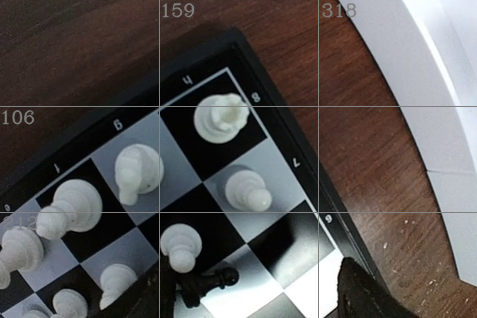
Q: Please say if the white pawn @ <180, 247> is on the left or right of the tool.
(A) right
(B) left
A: (B) left
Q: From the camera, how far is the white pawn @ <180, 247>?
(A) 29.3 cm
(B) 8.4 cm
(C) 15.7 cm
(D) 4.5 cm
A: (B) 8.4 cm
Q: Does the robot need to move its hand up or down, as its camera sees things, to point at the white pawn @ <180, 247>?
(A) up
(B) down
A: (A) up
